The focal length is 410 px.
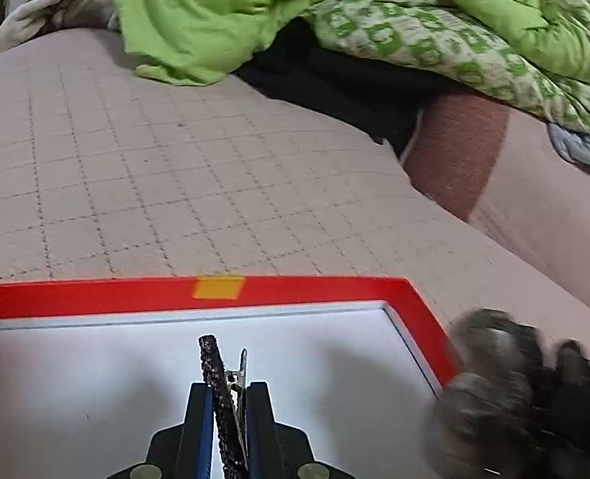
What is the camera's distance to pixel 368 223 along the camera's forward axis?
1.197ft

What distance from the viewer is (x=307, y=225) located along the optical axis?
32.0 cm

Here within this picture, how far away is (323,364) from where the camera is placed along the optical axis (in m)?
0.208

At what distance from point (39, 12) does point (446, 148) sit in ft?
1.967

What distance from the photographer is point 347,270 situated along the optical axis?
0.300m

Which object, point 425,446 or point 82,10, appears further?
point 82,10

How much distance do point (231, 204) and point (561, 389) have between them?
0.247 meters

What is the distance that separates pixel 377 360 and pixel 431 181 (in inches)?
14.60

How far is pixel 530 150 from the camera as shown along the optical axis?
0.500 m

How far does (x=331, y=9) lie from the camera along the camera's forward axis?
469mm

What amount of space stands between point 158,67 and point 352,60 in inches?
9.69

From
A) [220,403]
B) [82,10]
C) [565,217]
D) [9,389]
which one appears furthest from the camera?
[565,217]

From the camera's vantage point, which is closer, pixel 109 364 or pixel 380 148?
pixel 109 364

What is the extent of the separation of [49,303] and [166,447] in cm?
10.7

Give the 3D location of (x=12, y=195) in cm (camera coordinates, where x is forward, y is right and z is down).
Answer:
(21.5, -18.0, -3.4)

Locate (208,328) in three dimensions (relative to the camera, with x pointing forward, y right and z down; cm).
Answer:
(19.5, -4.3, 4.4)

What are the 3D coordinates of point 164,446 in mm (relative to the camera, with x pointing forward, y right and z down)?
(85, -31, 50)

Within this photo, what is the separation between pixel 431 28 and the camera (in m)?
0.457

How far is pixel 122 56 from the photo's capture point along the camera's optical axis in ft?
1.375

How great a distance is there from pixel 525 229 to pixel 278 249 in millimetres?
438

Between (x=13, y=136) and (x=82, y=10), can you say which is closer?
(x=13, y=136)

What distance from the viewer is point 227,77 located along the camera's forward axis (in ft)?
1.541

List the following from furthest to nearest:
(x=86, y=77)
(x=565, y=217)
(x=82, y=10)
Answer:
(x=565, y=217)
(x=82, y=10)
(x=86, y=77)
